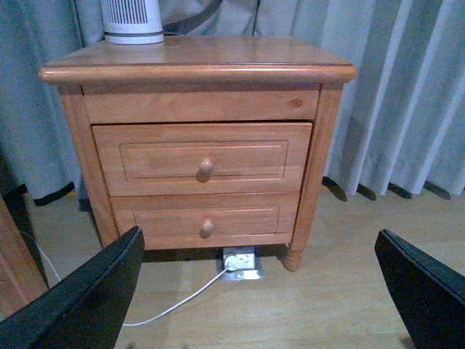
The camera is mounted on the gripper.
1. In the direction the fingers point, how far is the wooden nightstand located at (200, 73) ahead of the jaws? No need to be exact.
35cm.
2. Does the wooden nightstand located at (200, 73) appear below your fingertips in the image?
No.
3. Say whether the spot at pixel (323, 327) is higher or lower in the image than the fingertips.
Lower.
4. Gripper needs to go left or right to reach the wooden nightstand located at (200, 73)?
Left.
